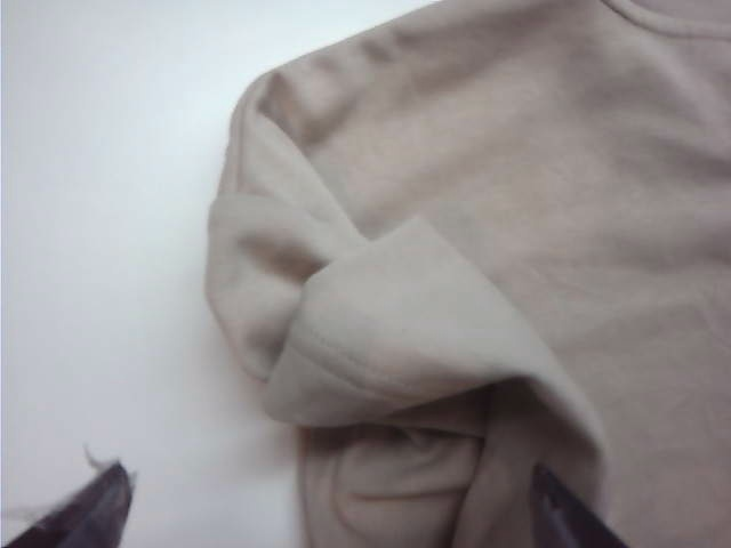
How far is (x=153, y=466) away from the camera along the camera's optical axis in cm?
16.4

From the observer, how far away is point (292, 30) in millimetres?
185

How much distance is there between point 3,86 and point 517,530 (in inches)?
8.28

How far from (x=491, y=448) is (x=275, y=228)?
8.8 cm

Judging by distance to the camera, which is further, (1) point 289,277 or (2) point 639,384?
(2) point 639,384

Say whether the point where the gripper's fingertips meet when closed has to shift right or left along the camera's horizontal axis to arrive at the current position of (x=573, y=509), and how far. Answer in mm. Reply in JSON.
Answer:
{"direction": "right", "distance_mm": 41}

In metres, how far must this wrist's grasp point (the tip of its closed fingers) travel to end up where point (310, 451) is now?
0.07

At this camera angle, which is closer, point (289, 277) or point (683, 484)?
point (289, 277)

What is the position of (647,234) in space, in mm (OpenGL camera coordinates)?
(100, 15, -193)

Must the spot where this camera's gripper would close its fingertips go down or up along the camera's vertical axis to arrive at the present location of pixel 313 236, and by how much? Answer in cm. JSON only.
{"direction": "up", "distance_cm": 4.9}

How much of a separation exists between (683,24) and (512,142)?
0.285ft

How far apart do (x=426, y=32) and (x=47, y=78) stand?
0.422ft

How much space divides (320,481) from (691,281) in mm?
151

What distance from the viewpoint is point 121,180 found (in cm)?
17.2

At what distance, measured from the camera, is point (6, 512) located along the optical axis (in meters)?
0.16

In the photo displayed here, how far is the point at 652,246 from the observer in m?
0.19

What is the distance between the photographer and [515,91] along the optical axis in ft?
0.62

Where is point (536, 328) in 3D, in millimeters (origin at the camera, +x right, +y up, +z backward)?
(57, -19, -183)

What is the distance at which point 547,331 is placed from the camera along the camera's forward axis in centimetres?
18.4

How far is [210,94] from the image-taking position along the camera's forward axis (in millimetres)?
179

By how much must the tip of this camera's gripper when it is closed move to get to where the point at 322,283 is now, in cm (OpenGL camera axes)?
(-0.4, 3.6, -3.5)

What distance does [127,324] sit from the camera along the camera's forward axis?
0.17 metres

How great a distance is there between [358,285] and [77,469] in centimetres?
11.0

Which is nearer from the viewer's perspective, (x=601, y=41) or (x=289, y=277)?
(x=289, y=277)

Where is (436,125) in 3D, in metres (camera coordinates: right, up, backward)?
(0.022, 0.054, -0.185)
